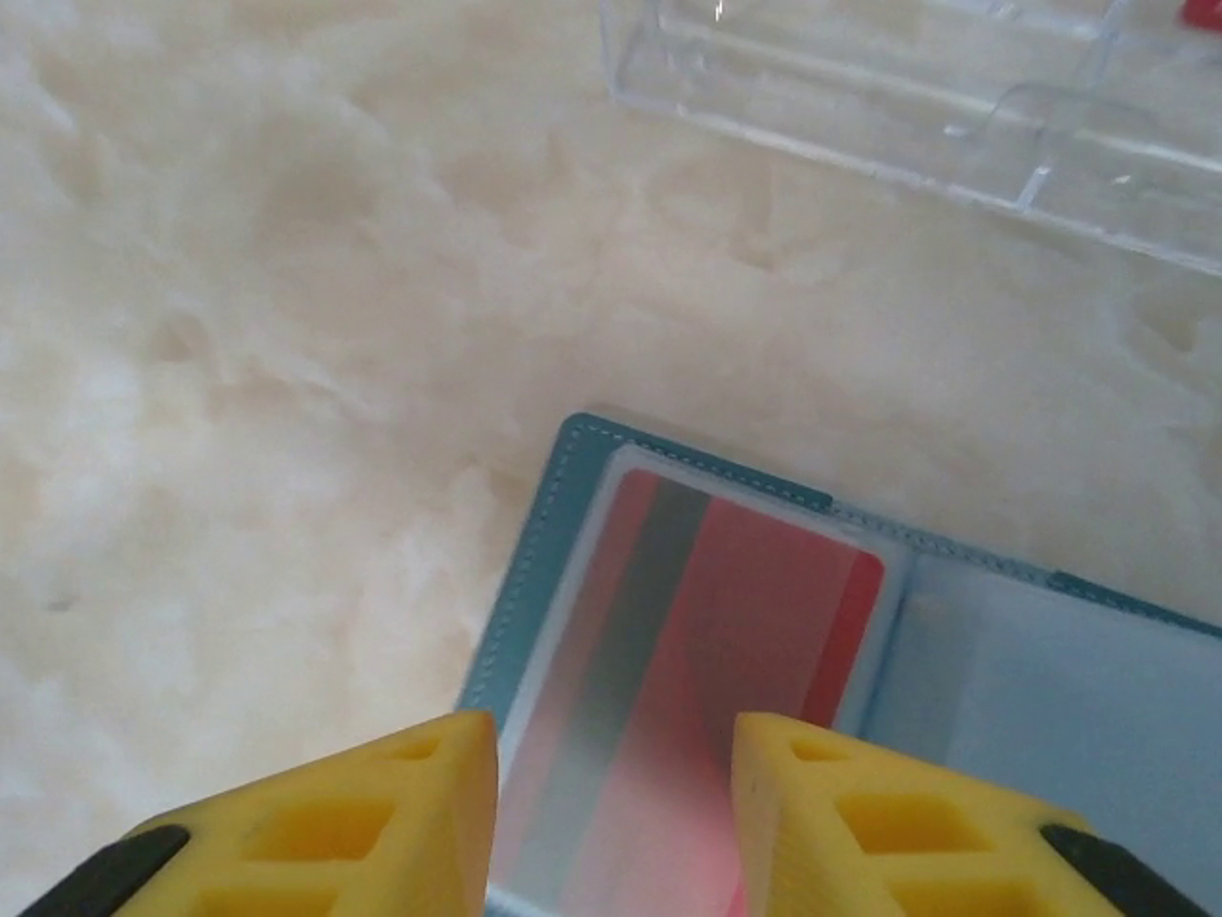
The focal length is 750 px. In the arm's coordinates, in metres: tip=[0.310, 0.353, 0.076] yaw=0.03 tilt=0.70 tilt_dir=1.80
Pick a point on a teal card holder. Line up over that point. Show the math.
Teal card holder: at (1030, 667)
Spot straight below the gripper: (661, 712)
Gap right in the picture ≈ 0.067 m
Gap up in the picture ≈ 0.008 m
Picture right, in the arm's axes = (cos(yaw), sin(yaw)) = (cos(0.03), sin(0.03)) = (1.000, 0.030)
Picture up, in the arm's axes = (-sin(yaw), cos(yaw)) = (-0.030, 1.000)
Move = gap right × picture right + gap up × picture up = 0.067 × (1.000, 0.030) + 0.008 × (-0.030, 1.000) = (0.067, 0.010) m
Target = tip + move = (0.310, 0.353) + (0.067, 0.010) = (0.377, 0.363) m
Distance to move = √(0.067² + 0.010²) = 0.068 m
Lined up to begin with (within 0.02 m)? 0.068 ≥ 0.02, so no
